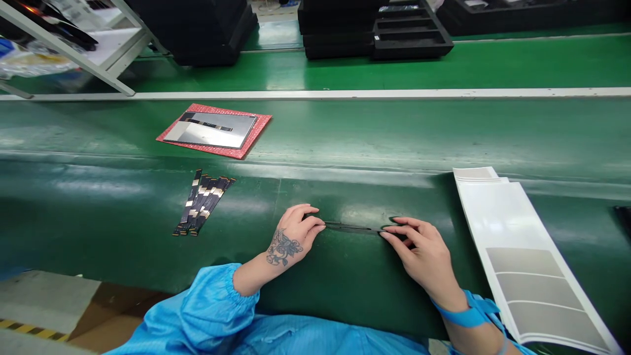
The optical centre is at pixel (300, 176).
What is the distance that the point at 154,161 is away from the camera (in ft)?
1.319

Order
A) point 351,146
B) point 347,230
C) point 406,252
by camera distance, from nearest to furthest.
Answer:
point 406,252, point 347,230, point 351,146

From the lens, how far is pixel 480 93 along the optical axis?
0.397 m

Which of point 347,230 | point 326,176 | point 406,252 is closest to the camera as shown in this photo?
point 406,252

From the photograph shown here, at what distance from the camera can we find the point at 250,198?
1.093 ft

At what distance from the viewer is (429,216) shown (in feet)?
0.940

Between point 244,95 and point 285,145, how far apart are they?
29.5cm

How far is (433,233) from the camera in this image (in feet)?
0.773

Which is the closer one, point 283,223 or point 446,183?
point 283,223

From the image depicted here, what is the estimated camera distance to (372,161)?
13.75 inches

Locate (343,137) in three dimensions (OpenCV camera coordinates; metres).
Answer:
(0.108, -0.130, 0.386)

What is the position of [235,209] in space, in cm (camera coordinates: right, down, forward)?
(-14.0, 9.3, 32.7)

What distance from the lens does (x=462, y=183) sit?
283 mm

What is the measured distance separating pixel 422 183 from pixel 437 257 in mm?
174

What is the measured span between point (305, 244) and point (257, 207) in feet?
0.453

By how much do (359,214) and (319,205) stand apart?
0.261 ft

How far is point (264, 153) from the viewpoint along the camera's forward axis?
15.32 inches

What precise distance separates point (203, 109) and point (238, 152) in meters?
0.255

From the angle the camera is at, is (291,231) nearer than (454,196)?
Yes

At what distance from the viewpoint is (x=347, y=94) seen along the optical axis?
44.1 centimetres

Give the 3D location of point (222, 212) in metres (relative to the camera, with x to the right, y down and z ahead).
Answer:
(-0.167, 0.103, 0.328)

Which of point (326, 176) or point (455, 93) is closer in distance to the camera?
point (326, 176)

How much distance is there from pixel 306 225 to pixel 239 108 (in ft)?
1.621
